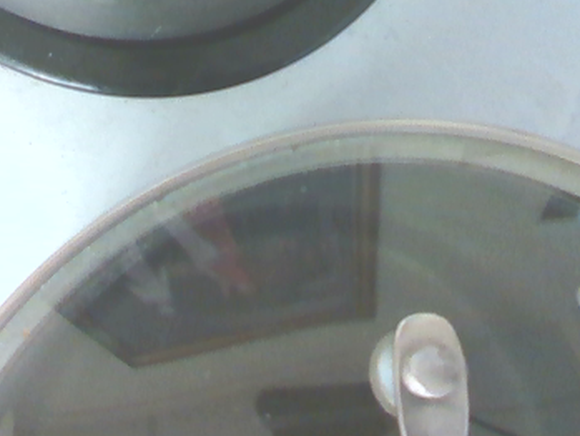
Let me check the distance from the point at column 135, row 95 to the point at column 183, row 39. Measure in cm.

2.4 centimetres

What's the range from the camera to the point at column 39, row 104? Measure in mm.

295 millimetres

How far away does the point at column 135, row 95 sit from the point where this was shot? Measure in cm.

29.8 centimetres

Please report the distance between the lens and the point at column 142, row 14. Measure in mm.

247 millimetres

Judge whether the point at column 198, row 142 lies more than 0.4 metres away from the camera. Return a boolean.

false

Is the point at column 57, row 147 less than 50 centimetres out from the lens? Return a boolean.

true

